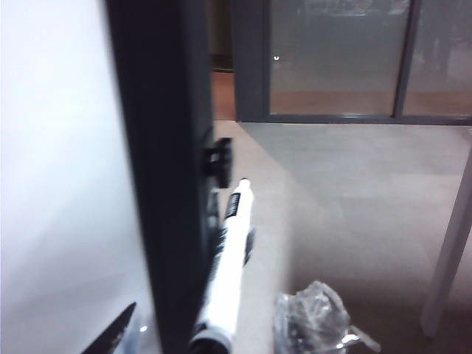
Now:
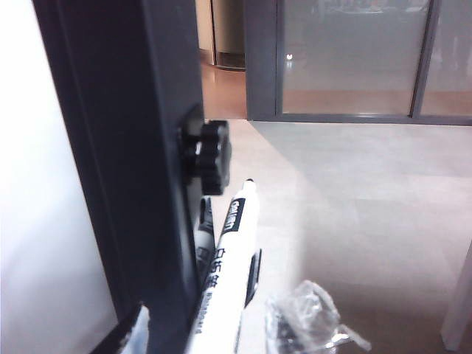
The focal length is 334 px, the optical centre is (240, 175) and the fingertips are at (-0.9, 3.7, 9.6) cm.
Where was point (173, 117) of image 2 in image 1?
[199, 138]
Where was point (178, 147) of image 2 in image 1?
[201, 158]
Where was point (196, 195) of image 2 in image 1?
[210, 188]
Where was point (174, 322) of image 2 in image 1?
[195, 275]
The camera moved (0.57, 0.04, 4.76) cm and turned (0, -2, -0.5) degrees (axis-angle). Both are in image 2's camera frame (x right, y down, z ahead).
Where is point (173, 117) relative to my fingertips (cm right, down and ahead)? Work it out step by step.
Match in image 1: (199, 138)
Lens distortion: small
With the camera's turn undone = (199, 138) rotated by (0, 2, 0.5) degrees = (211, 138)
Parallax in x = 211 − 173 = 38 px
Pixels from centre = 211 − 240 = -29 px
Depth = (focal length × move right − pixels from centre × move ahead) ÷ parallax = (334 × 0.57 − (-29) × 4.76) ÷ 38 = (190.38 − (-138.04)) ÷ 38 = 328.42 ÷ 38 = 8.6 cm
Right of the camera = (x − centre x) × depth ÷ focal length = (173 − 240) × 8.6 ÷ 334 = -1.7 cm
Down from the camera = (y − centre y) × depth ÷ focal length = (117 − 175) × 8.6 ÷ 334 = -1.5 cm
From the fingertips = (right, down, depth) − fingertips = (-1.7, -1.5, 8.6) − (-0.9, 3.7, 9.6) = (-0.8, -5.2, -1.0) cm
Between the fingers? no
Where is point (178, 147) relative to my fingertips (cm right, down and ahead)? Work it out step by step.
Match in image 1: (201, 158)
Lens distortion: small
With the camera's turn undone = (201, 158) rotated by (0, 2, 0.5) degrees = (213, 158)
Parallax in x = 213 − 178 = 35 px
Pixels from centre = 213 − 240 = -27 px
Depth = (focal length × move right − pixels from centre × move ahead) ÷ parallax = (334 × 0.57 − (-27) × 4.76) ÷ 35 = (190.38 − (-128.52)) ÷ 35 = 318.9 ÷ 35 = 9.1 cm
Right of the camera = (x − centre x) × depth ÷ focal length = (178 − 240) × 9.1 ÷ 334 = -1.7 cm
Down from the camera = (y − centre y) × depth ÷ focal length = (147 − 175) × 9.1 ÷ 334 = -0.8 cm
From the fingertips = (right, down, depth) − fingertips = (-1.7, -0.8, 9.1) − (-0.9, 3.7, 9.6) = (-0.8, -4.5, -0.5) cm
Between the fingers? no
